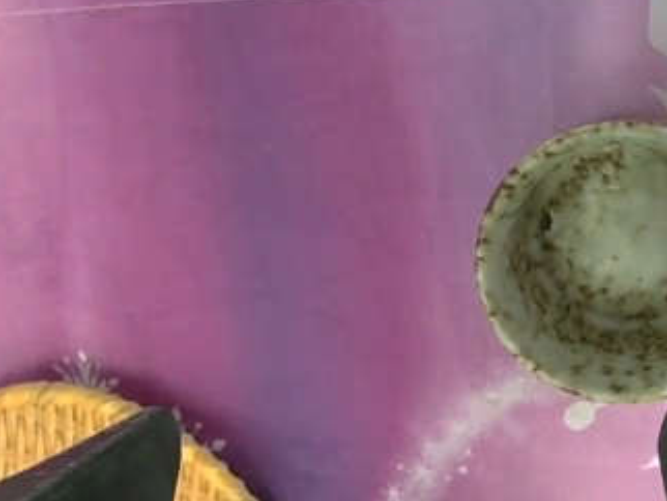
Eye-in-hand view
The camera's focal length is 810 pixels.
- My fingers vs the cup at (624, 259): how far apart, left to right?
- Right 5.7 cm.
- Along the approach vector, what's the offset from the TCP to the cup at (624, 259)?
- Roughly 7.8 cm.
